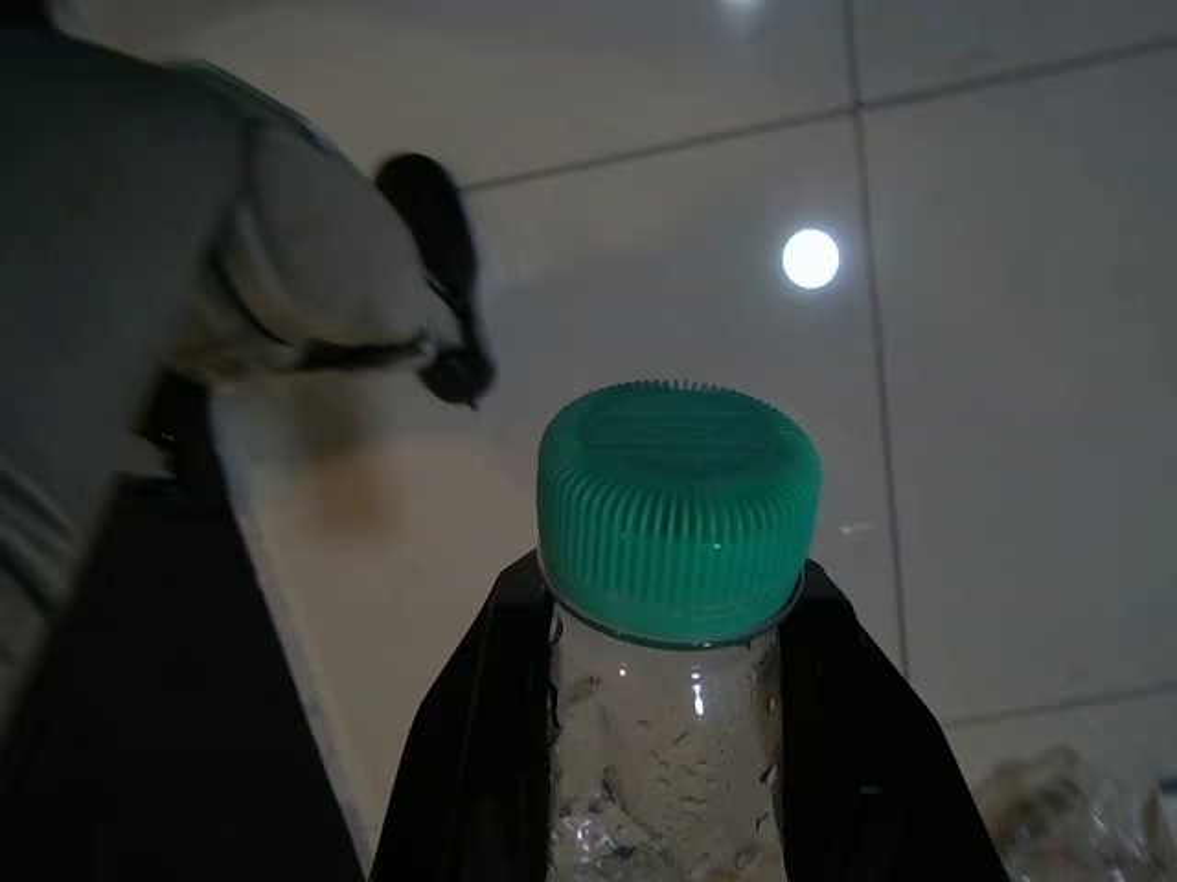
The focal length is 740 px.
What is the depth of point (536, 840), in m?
0.071
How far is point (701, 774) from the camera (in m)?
0.084
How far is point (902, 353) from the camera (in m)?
0.633
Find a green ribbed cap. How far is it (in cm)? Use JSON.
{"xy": [675, 495], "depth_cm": 6.5}
